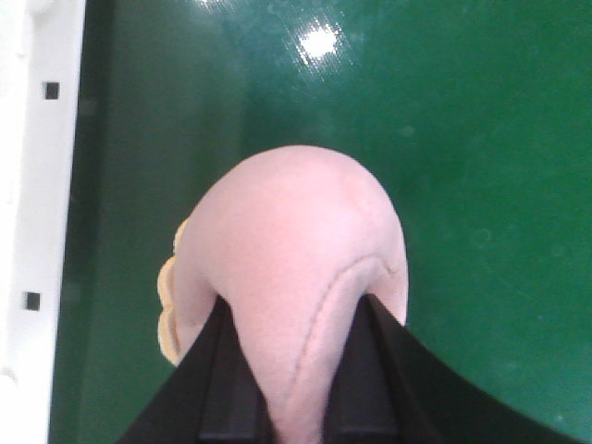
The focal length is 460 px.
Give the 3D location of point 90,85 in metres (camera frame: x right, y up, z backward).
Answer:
(-0.081, 0.048, -0.180)

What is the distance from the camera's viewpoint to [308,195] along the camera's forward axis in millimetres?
102

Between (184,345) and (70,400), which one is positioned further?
(70,400)

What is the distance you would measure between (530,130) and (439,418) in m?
0.129

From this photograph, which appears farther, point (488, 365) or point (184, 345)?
point (488, 365)

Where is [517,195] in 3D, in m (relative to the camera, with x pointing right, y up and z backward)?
(0.078, 0.005, -0.165)

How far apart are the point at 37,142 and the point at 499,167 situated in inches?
6.60

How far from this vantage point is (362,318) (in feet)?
0.327

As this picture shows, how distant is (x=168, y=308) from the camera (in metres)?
0.146

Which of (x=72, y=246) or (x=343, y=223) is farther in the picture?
(x=72, y=246)

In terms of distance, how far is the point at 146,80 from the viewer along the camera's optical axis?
0.588 ft

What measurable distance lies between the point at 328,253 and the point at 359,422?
3.2cm

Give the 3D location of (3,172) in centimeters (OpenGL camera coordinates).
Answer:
(-10.5, 1.3, -16.5)

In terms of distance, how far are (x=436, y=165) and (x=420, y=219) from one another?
21mm

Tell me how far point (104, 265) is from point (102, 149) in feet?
0.148

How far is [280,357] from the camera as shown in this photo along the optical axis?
87 mm

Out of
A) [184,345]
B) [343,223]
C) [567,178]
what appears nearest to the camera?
[343,223]

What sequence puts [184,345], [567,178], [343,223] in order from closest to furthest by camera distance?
1. [343,223]
2. [184,345]
3. [567,178]

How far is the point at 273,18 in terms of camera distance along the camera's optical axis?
6.97 inches

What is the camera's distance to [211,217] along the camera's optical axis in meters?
0.109

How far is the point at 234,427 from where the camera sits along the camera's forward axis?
0.248 feet

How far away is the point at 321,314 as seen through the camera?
9.1 cm

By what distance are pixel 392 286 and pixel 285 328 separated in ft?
0.138
